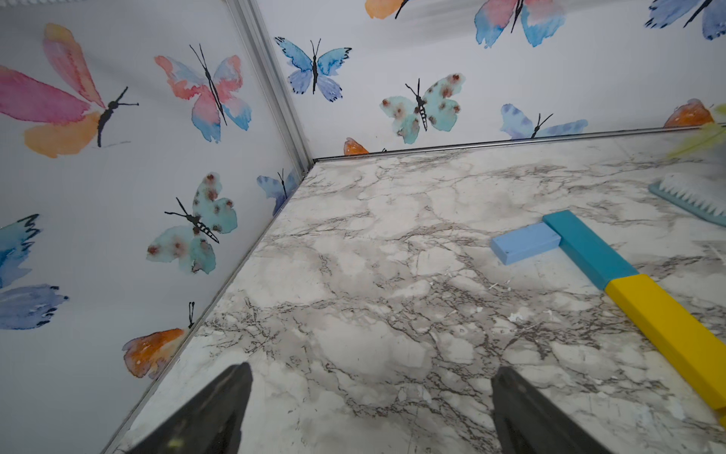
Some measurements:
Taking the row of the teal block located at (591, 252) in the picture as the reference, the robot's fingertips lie below it.
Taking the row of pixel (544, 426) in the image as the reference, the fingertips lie above it.
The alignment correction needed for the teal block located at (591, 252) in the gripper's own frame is 21.6 cm to the right and 4.0 cm down.
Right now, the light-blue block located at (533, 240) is 25.2 cm from the gripper tips.
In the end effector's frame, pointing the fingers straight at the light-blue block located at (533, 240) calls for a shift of 17.7 cm to the right and 4.2 cm down.
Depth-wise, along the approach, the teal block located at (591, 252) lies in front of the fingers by 14.8 cm.
